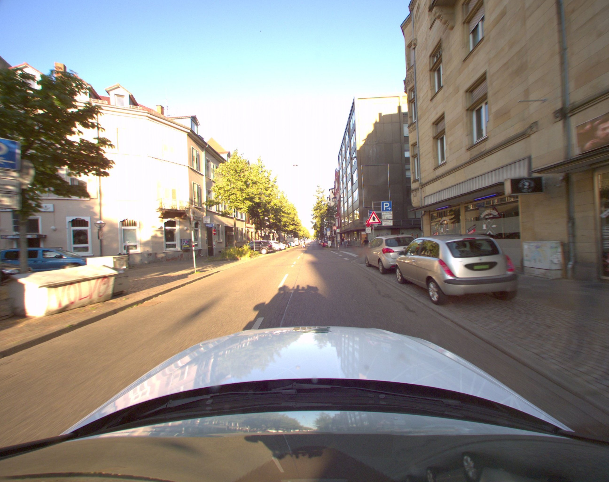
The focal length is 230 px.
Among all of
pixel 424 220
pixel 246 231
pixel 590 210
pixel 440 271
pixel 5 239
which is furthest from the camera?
pixel 246 231

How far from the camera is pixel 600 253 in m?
5.65

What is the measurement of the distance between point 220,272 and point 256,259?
9093 mm

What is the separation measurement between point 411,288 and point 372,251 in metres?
4.28

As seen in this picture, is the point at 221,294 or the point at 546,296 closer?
the point at 546,296

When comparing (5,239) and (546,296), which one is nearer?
(546,296)

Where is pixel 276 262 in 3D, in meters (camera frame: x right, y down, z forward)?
(-2.27, 1.60, 15.96)

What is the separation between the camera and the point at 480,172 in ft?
31.2

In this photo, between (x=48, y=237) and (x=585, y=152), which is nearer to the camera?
(x=585, y=152)

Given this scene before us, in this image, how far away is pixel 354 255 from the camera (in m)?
20.1

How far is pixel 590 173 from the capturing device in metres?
5.76

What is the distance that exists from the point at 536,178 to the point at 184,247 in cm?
2472

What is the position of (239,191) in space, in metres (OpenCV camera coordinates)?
(-6.82, -4.70, 22.46)

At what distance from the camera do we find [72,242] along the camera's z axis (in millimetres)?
18486

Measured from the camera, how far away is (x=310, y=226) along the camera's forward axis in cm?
7093

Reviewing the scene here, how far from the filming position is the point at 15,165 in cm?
469

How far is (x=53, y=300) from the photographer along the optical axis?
4.87 meters

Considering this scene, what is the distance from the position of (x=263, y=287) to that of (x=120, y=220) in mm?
19296

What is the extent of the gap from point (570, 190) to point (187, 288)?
38.8 ft

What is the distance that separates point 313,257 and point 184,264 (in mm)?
10444

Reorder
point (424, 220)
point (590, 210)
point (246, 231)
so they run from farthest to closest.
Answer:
point (246, 231) > point (424, 220) > point (590, 210)

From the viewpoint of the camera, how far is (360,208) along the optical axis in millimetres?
34671

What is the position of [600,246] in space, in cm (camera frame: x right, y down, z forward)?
(723, 16, 565)
